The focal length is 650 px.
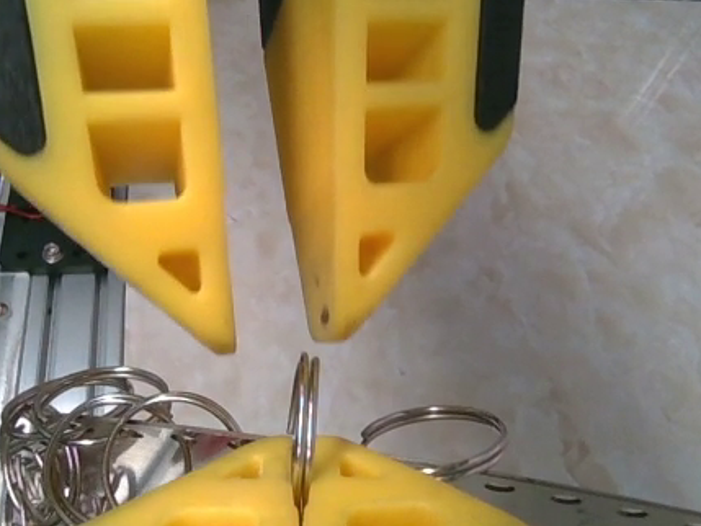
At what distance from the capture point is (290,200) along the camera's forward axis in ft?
0.36

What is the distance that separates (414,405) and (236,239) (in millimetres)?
167

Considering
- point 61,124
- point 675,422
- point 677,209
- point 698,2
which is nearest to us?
point 61,124

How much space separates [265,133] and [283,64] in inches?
16.69

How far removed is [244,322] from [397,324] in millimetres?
104

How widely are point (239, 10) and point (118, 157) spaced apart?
23.17 inches

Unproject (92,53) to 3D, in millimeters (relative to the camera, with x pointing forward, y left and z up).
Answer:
(73, 31, 25)

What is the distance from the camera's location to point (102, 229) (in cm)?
7.5

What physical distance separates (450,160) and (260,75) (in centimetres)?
51.0

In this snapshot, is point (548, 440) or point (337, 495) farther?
point (548, 440)

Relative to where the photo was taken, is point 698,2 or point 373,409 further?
point 698,2

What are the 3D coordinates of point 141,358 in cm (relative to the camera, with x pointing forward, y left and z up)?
(39.2, 12.9, -5.9)

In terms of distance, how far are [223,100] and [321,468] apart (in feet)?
1.62

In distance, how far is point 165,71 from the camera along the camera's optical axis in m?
0.08

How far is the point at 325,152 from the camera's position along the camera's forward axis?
3.37 inches

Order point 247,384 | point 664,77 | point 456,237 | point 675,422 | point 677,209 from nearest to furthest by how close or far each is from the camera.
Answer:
point 247,384 < point 675,422 < point 456,237 < point 677,209 < point 664,77

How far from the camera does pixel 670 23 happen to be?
0.74m

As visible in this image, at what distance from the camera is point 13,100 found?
0.07m

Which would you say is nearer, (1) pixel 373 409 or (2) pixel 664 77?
(1) pixel 373 409

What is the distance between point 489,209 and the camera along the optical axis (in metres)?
0.52

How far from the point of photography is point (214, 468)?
81 mm

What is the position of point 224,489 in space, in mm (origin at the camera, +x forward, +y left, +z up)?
(75, 15, -26)

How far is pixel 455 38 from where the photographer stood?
83mm
